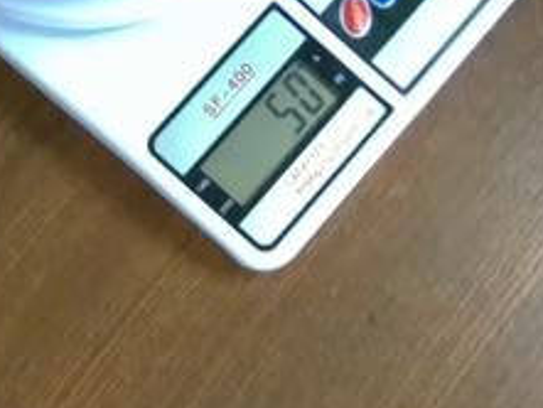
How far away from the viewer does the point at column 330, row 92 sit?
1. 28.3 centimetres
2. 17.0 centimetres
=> 1
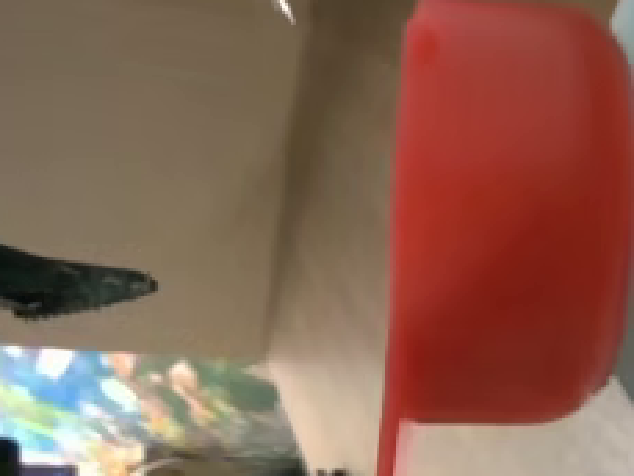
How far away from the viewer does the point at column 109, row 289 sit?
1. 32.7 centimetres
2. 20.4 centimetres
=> 1
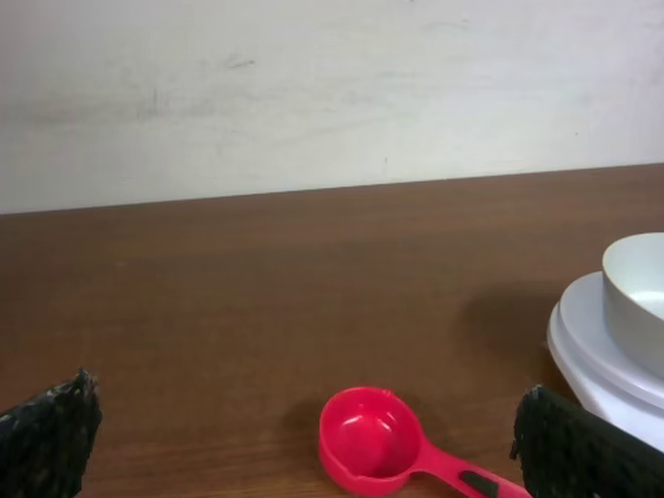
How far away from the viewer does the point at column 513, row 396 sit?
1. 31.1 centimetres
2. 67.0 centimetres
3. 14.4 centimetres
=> 1
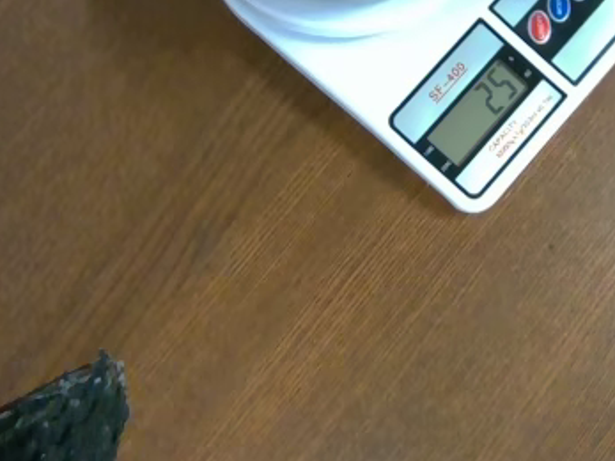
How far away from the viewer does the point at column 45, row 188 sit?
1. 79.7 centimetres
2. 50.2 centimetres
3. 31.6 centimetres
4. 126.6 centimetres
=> 3
